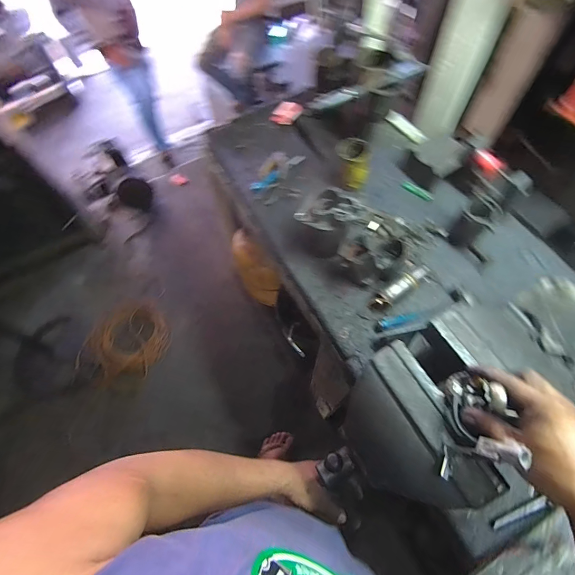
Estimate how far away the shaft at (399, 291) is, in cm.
75.4
